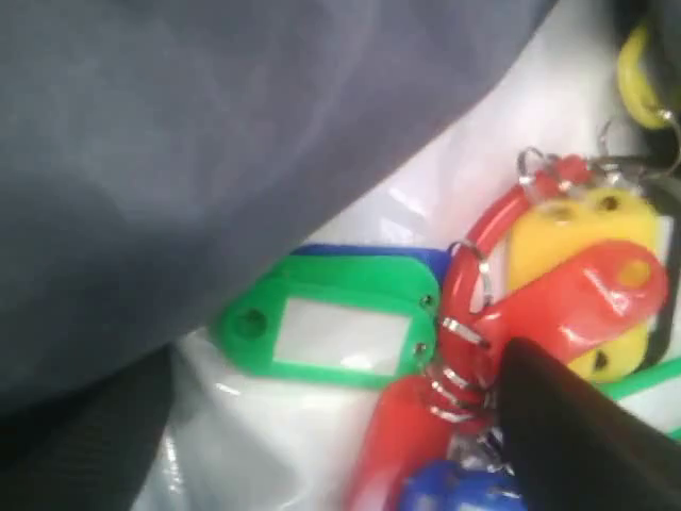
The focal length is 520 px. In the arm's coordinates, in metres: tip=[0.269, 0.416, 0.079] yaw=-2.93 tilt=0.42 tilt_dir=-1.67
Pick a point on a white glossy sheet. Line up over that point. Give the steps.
White glossy sheet: pixel (266, 458)
Going straight down, the gripper lands at: (336, 371)
Error right in the image ≈ -0.016 m
Error up in the image ≈ -0.013 m
Image right, in the arm's axes = (cos(yaw), sin(yaw)) = (cos(-2.93), sin(-2.93)) = (-0.978, -0.210)
Image up, in the arm's axes = (-sin(yaw), cos(yaw)) = (0.210, -0.978)
Move = error right * image right + error up * image up = -0.016 * (-0.978, -0.210) + (-0.013) * (0.210, -0.978) = (0.013, 0.016) m
New position = tip + move = (0.269, 0.416) + (0.013, 0.016) = (0.282, 0.432) m
Distance to move = sqrt(0.013^2 + 0.016^2) = 0.021 m
Lined up to begin with (within 0.02 m)? 0.021 >= 0.02, so no
